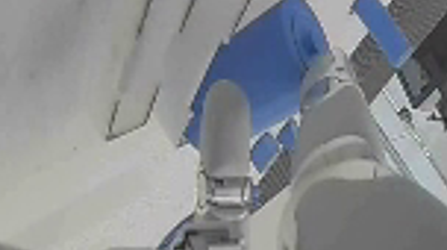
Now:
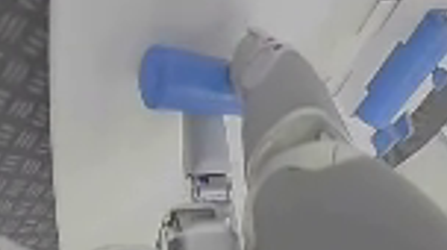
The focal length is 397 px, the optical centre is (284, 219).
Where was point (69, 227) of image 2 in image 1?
out of view
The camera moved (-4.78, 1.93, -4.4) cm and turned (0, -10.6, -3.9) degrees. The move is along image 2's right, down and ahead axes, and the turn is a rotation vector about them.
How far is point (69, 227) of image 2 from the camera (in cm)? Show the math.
Same point in image 1: out of view, so can't triangulate
Estimated depth ≈ 14.6 cm
